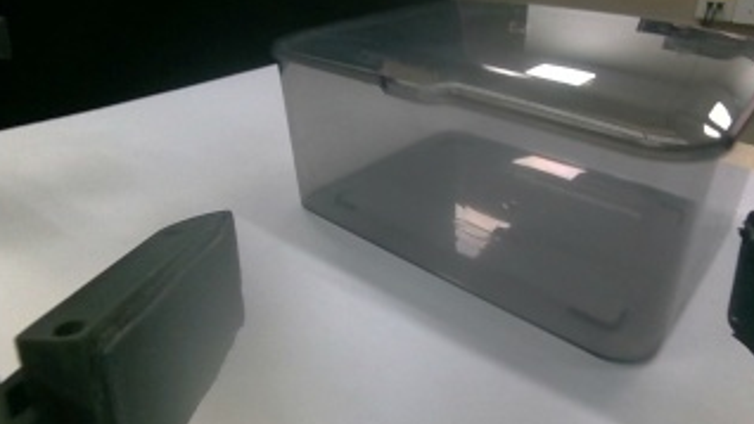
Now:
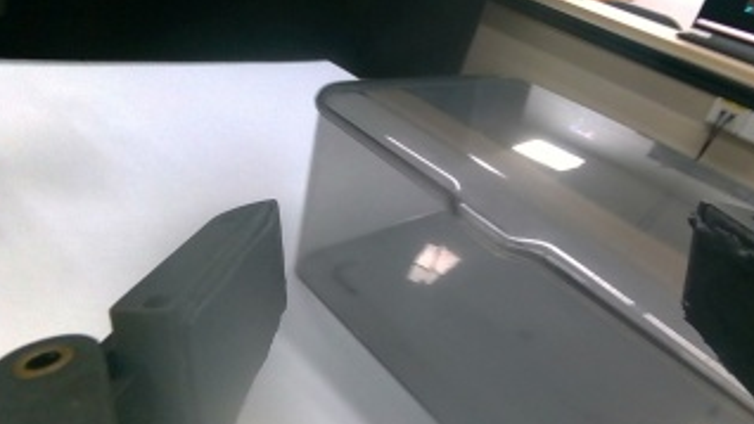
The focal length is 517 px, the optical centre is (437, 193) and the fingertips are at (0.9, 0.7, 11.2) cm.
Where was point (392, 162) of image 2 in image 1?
[337, 70]
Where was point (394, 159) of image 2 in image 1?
[336, 68]
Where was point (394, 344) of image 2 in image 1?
[393, 231]
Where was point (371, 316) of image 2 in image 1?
[369, 216]
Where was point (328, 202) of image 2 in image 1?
[309, 131]
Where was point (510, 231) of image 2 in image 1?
[426, 83]
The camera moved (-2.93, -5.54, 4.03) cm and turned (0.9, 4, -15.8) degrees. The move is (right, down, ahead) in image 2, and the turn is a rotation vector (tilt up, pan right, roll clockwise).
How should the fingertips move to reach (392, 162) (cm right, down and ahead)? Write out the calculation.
Match in image 1: (337, 70)
Lens distortion: small
Without the rotation = (337, 70) rotated by (-0.9, -4, 15.8) degrees = (337, 49)
Parallax in y = 49 - 162 = -113 px
Pixels from centre = 49 - 193 = -144 px
Depth = (focal length * move down - pixels from centre * move ahead) / parallax = (517 * (-5.54) - (-144) * 4.03) / (-113) = (-2864.18 - (-580.32)) / (-113) = -2283.86 / (-113) = 20.2 cm
Right of the camera = (x - centre x) * depth / focal length = (392 - 437) * 20.2 / 517 = -1.8 cm
Down from the camera = (y - centre y) * depth / focal length = (162 - 193) * 20.2 / 517 = -1.2 cm
From the fingertips = (right, down, depth) - fingertips = (-1.8, -1.2, 20.2) - (0.9, 0.7, 11.2) = (-2.7, -1.9, 9.0) cm
Between the fingers? no
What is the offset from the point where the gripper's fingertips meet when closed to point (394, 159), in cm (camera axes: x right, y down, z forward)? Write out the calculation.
Match in image 1: (336, 68)
Lens distortion: small
Without the rotation = (336, 68) rotated by (-0.9, -4, 15.8) degrees = (336, 47)
Parallax in y = 47 - 159 = -112 px
Pixels from centre = 47 - 193 = -146 px
Depth = (focal length * move down - pixels from centre * move ahead) / parallax = (517 * (-5.54) - (-146) * 4.03) / (-112) = (-2864.18 - (-588.38)) / (-112) = -2275.8 / (-112) = 20.3 cm
Right of the camera = (x - centre x) * depth / focal length = (394 - 437) * 20.3 / 517 = -1.7 cm
Down from the camera = (y - centre y) * depth / focal length = (159 - 193) * 20.3 / 517 = -1.3 cm
From the fingertips = (right, down, depth) - fingertips = (-1.7, -1.3, 20.3) - (0.9, 0.7, 11.2) = (-2.6, -2.0, 9.1) cm
Between the fingers? no
